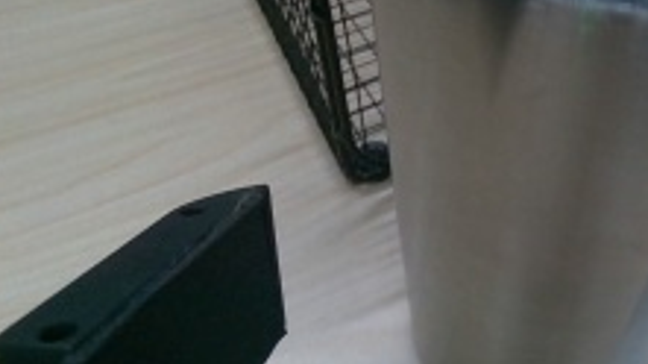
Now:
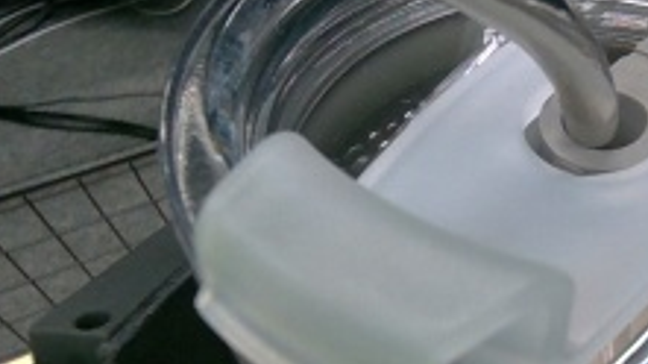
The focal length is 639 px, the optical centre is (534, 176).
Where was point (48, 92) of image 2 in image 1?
out of view
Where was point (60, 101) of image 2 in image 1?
out of view
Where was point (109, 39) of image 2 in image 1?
out of view
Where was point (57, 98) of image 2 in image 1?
out of view
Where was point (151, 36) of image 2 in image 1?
out of view
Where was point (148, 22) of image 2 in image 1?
out of view
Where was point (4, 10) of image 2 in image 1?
out of view
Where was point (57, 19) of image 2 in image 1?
out of view
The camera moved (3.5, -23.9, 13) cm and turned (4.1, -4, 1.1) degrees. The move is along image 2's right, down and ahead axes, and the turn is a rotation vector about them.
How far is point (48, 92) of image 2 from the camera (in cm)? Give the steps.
Same point in image 1: out of view, so can't triangulate
Estimated depth ≈ 141.0 cm
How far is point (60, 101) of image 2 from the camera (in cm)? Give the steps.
Same point in image 1: out of view, so can't triangulate
Estimated depth ≈ 139.0 cm
